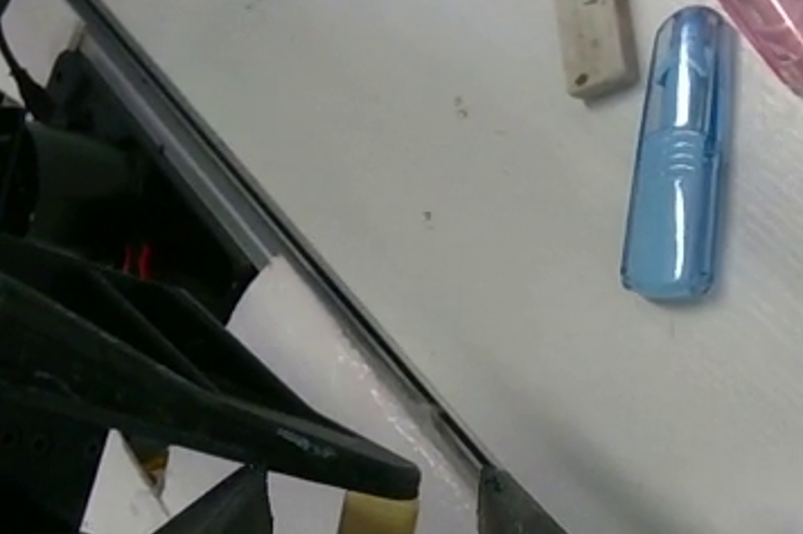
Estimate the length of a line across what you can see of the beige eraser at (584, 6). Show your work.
True size: about 2.3 cm
Edges: (555, 11), (628, 0)
Apparent size = sqrt((628 - 555)^2 + (11 - 0)^2) = 74 px
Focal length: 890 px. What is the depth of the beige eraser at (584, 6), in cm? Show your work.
Distance = focal length * true size / apparent size = 890 * 2.3 / 74 = 27.7 cm
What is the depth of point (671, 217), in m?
0.256
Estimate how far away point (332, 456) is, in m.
0.150
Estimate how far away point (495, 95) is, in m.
0.310
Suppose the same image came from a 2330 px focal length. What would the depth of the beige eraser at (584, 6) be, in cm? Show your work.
Distance = focal length * true size / apparent size = 2330 * 2.3 / 74 = 72.4 cm
